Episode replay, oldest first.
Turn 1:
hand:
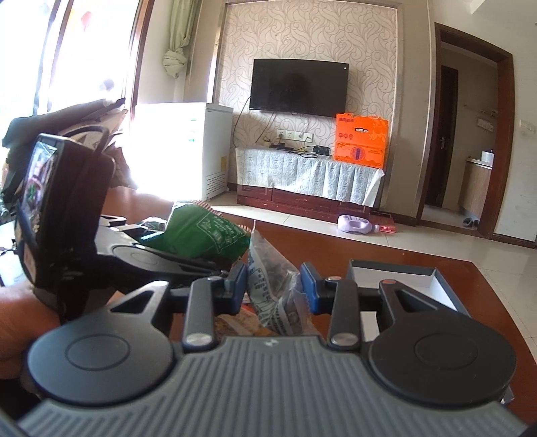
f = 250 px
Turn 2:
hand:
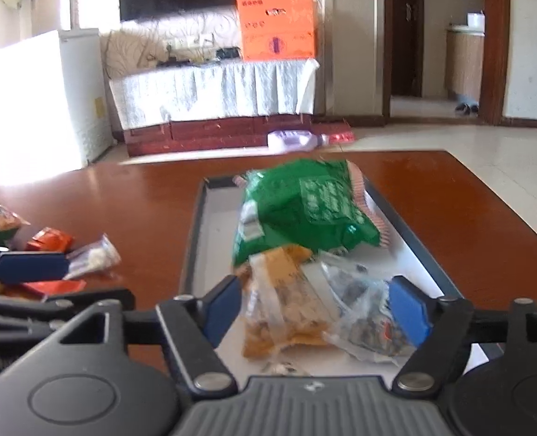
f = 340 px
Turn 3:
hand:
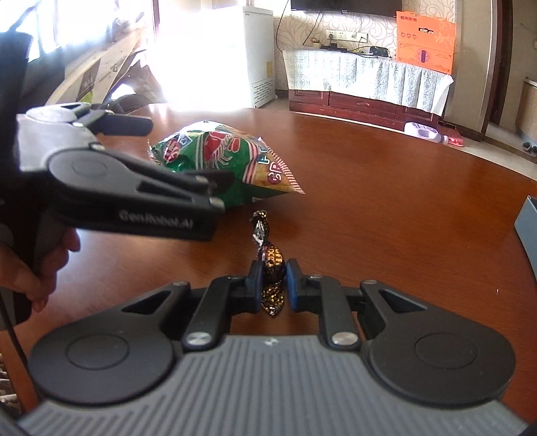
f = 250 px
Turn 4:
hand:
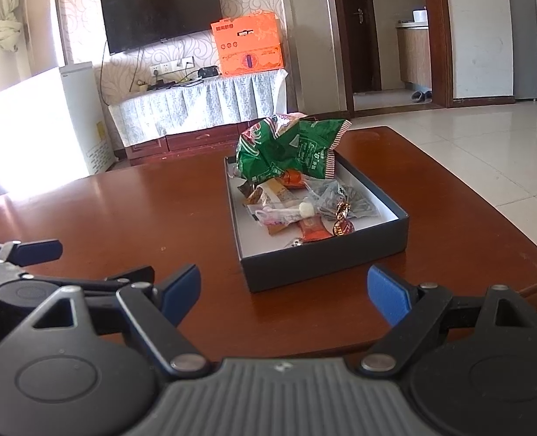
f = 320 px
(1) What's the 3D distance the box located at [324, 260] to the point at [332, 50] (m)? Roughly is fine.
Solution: 2.3m
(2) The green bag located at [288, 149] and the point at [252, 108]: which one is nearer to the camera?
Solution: the green bag located at [288, 149]
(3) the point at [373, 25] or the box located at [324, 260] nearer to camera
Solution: the box located at [324, 260]
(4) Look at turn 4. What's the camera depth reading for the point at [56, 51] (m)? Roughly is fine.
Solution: 1.9m
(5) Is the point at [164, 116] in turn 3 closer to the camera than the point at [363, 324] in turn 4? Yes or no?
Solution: no
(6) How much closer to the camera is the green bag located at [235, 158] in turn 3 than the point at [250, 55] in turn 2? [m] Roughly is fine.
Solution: 1.5m
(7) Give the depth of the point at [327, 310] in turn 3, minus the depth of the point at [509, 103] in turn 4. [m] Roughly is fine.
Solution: -2.3m
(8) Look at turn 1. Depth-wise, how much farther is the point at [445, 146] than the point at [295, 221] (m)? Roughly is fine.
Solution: 0.9m
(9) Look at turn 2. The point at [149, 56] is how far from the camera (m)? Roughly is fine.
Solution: 2.1m
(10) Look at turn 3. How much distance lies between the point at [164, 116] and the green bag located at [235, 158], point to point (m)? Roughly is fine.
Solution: 0.4m
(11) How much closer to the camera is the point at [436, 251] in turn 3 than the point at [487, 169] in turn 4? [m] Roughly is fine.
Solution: 1.2m
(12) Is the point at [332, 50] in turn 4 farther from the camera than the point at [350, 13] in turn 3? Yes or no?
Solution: yes
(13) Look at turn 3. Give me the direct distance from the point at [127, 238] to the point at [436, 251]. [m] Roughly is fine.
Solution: 0.3m
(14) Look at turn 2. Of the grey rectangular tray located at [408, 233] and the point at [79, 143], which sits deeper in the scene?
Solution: the point at [79, 143]
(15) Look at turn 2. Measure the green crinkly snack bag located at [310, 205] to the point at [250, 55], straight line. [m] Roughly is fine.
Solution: 1.7m
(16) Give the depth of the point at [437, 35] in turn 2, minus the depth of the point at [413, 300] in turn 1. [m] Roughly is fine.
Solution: 2.8m
